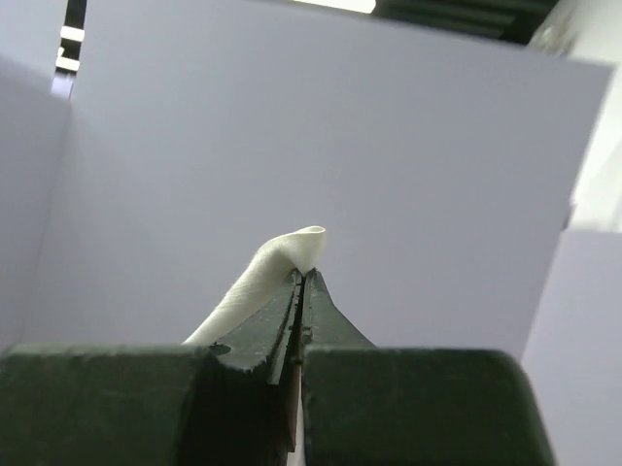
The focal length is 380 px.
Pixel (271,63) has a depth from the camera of 858 mm.
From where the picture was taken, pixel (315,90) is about 836 mm away.
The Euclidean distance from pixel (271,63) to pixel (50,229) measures 728 mm.
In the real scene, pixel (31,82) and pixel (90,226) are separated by 359 mm, point to point.
